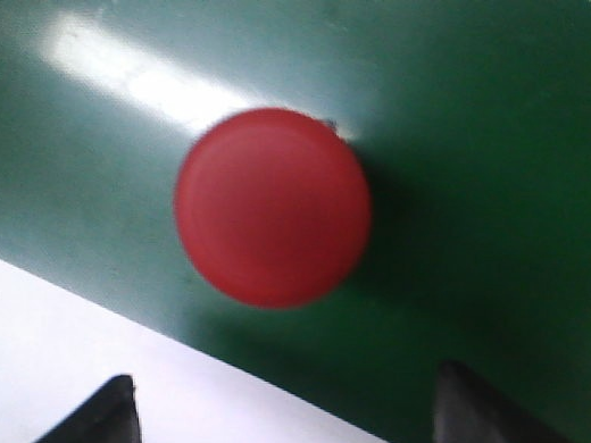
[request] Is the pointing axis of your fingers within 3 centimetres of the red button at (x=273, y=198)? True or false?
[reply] false
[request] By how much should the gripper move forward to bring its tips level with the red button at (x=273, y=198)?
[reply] 10 millimetres
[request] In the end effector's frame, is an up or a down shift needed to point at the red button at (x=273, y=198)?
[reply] up
